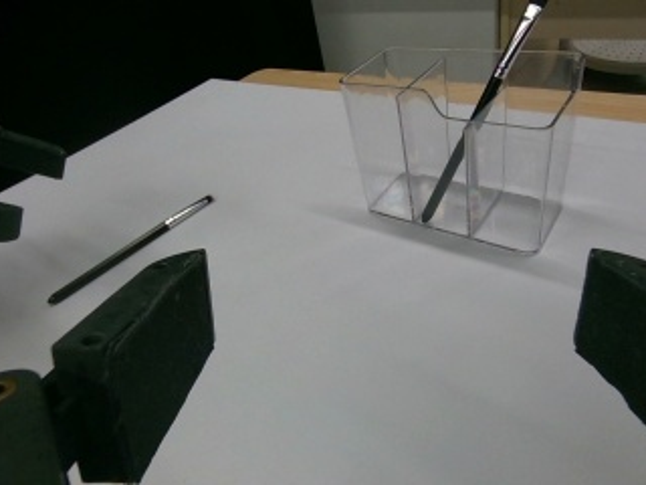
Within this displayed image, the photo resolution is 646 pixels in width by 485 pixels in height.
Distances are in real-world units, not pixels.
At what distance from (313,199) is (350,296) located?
0.381 feet

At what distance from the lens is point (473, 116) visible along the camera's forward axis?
0.836ft

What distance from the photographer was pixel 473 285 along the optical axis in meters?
0.251

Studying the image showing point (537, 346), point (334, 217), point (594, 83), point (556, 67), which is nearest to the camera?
point (537, 346)

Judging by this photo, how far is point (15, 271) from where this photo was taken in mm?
378

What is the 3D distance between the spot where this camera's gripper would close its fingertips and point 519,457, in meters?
0.123

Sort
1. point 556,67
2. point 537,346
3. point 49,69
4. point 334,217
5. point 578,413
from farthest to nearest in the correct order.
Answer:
point 49,69, point 334,217, point 556,67, point 537,346, point 578,413

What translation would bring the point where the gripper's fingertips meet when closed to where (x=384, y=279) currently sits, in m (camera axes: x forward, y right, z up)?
(0.161, 0.022, -0.015)

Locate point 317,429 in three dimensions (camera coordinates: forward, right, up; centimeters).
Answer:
(20.9, -0.2, -8.9)

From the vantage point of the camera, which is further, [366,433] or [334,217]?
[334,217]

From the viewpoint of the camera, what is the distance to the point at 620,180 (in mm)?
289

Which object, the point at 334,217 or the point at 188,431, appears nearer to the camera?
the point at 188,431

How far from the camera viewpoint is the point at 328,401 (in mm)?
218

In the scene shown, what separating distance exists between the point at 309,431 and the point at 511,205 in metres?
0.163

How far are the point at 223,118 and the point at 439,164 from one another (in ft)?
1.179

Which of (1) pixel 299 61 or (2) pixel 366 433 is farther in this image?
(1) pixel 299 61

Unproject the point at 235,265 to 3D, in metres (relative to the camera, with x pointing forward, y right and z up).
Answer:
(0.318, -0.062, -0.017)

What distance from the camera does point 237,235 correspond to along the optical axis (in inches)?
13.67

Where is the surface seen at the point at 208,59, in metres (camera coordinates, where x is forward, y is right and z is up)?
(1.534, -0.389, 0.629)

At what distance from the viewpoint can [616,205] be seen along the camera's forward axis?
0.273 m

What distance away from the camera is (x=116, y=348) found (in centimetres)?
6.3

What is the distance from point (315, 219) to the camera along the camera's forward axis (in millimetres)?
339

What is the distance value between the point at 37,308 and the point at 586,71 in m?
1.977

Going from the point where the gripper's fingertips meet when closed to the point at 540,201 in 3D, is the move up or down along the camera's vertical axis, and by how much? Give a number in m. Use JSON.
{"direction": "up", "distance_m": 0.031}

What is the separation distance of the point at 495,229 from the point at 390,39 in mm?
1497

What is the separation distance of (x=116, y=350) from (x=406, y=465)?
0.160 meters

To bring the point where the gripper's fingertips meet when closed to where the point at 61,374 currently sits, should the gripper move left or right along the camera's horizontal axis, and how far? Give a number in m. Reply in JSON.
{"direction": "left", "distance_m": 0.053}
